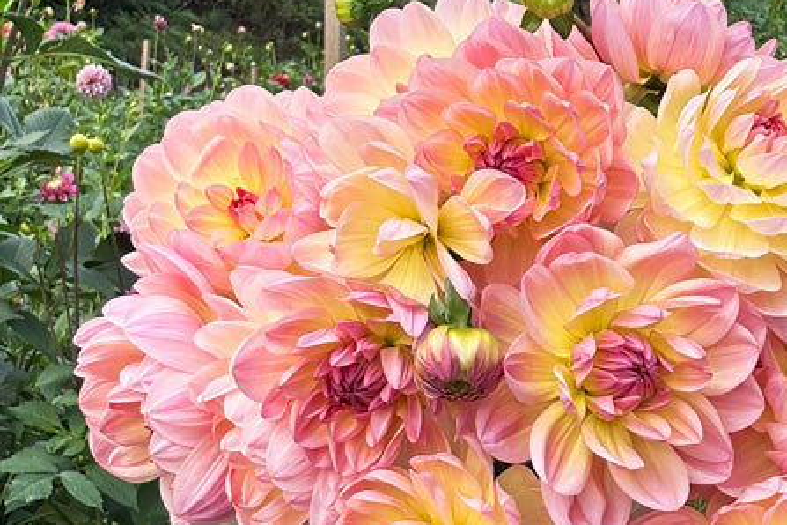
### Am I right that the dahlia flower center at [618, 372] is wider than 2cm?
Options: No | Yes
Yes

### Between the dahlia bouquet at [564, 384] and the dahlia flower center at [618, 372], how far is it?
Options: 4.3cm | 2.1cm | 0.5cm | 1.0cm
2.1cm

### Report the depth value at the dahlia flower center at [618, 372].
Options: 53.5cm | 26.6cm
53.5cm

